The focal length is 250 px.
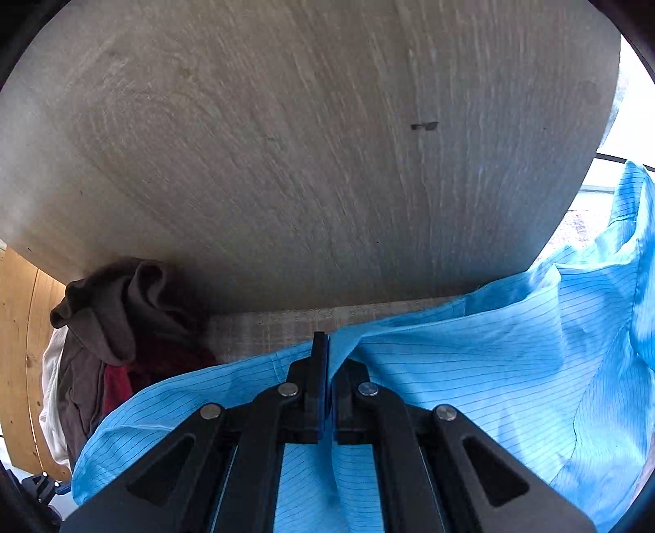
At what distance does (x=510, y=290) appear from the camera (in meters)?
0.172

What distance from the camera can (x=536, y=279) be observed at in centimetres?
16.4

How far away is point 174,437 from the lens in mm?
55

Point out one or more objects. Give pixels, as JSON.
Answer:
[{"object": "grey wooden panel", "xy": [307, 143]}, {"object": "blue garment", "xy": [470, 368]}]

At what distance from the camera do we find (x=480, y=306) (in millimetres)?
176
